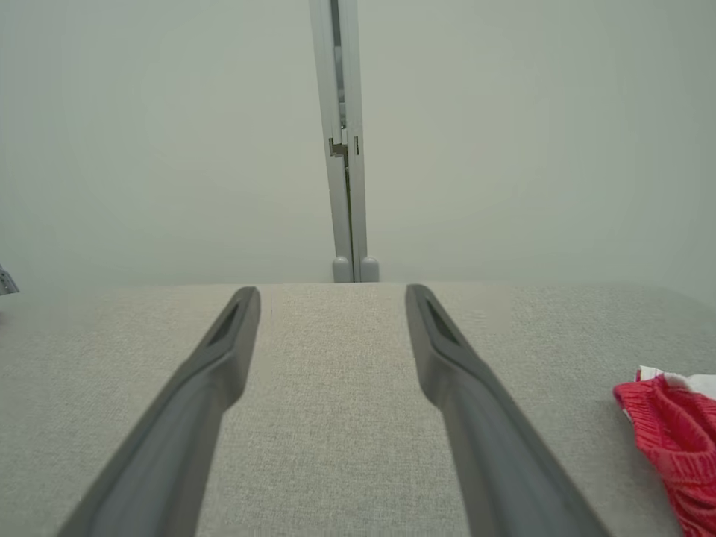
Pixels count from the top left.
Check if the spot at pixel (685,366) is closer to camera than the spot at pixel (69,252). Return a boolean.
Answer:
true
Which is farther from the spot the photo was taken from, the spot at pixel (218,180) or the spot at pixel (456,72)?
Answer:
spot at pixel (218,180)
Which has the larger distance to the camera, the spot at pixel (202,118) or the spot at pixel (11,314)?
Answer:
spot at pixel (202,118)
From the camera, how far is the spot at pixel (469,28) (metres)? A rough figure will do.
Answer:
0.62
Measure the spot at pixel (69,252) to the spot at pixel (685,366), straight line. (in metres) A rough figure will do.
Answer:
1.19
What is the distance between the spot at pixel (11,314) and the spot at pixel (202,118), measured point to point (metres)? A rough figure will do.
Answer:
0.49
